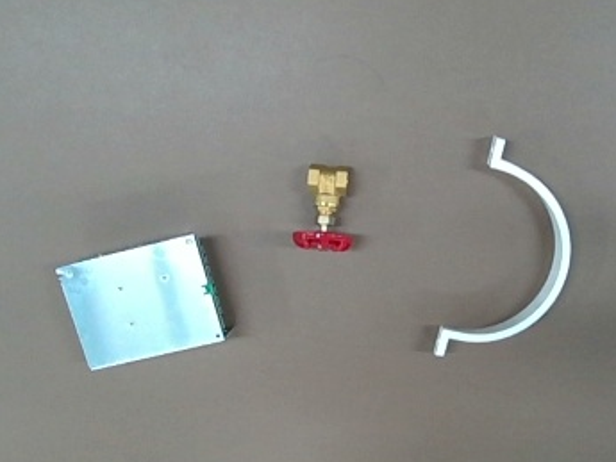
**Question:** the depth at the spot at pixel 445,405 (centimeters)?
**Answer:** 64.0

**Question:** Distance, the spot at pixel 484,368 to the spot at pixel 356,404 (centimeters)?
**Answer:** 12.5

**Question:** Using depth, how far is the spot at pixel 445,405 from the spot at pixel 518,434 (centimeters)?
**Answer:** 7.5

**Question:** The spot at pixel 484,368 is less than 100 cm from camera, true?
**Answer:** Yes.

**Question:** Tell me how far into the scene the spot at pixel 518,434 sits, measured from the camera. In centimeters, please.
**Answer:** 63.6

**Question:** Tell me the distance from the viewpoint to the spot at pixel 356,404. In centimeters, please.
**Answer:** 64.9

